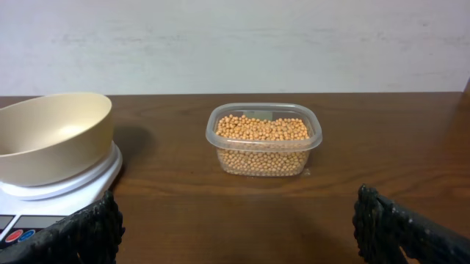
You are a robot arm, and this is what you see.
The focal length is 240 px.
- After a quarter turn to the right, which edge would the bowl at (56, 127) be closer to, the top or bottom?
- top
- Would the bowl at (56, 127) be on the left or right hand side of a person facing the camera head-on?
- right
